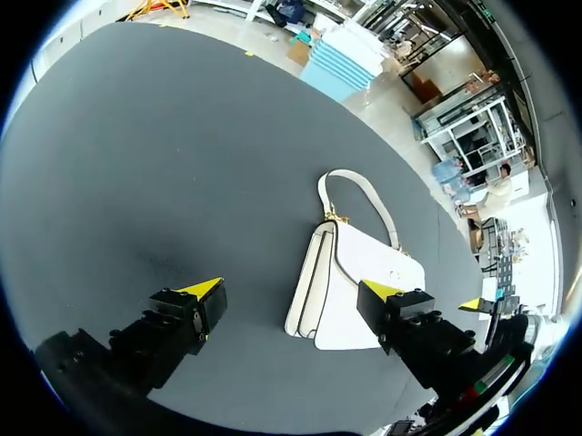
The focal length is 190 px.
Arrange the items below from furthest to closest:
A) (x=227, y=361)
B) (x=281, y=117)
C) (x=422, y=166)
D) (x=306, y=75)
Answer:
(x=422, y=166), (x=306, y=75), (x=281, y=117), (x=227, y=361)

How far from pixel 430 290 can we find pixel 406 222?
7.55 inches

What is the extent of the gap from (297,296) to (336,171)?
0.184m

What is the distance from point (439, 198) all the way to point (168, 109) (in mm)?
3316

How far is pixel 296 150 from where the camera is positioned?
0.862 feet

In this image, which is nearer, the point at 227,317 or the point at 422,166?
the point at 227,317

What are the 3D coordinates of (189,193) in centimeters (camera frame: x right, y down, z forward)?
(-11.0, -2.4, 18.7)

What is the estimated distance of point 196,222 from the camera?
184mm

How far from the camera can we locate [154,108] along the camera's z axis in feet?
0.600

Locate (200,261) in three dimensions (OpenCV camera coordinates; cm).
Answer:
(-9.2, 4.6, 17.7)

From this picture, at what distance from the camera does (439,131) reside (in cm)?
218.8

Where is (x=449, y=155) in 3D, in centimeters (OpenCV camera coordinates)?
(311.2, -118.5, 267.6)

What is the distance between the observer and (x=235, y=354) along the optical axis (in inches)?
6.47

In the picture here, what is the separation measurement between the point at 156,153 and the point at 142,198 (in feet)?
0.189

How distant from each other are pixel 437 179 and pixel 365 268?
10.874 ft

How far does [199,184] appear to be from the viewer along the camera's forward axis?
0.637ft

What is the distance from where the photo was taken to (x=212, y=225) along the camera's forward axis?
19.1 cm

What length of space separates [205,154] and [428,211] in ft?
1.685

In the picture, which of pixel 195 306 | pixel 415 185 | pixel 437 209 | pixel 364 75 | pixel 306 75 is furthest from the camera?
pixel 306 75

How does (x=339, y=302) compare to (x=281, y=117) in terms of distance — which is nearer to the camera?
(x=339, y=302)

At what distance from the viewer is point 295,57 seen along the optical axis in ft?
4.984

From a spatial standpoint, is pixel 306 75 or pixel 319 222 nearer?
pixel 319 222

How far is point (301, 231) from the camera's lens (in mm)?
235
